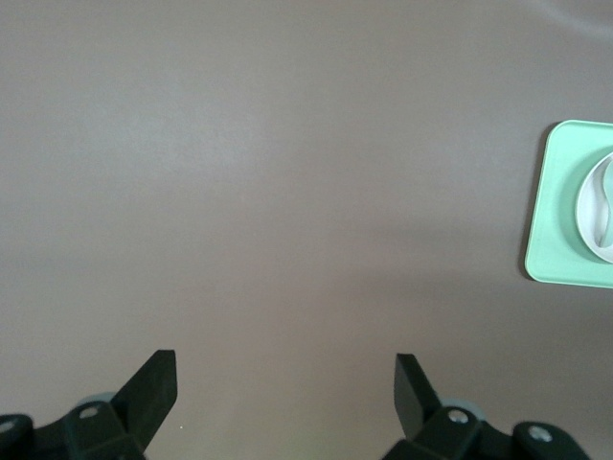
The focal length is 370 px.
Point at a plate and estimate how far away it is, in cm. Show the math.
Position in the image: (596, 192)
Edge pixels: (594, 166), (594, 253)
Apparent size = 253 - 166 = 87 px
Physical size ≈ 13.8 cm
Depth = focal length · physical size / apparent size = 370 · 13.8 / 87 = 58.7 cm
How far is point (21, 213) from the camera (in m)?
0.615
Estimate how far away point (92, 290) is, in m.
0.634
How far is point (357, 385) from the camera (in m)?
0.657
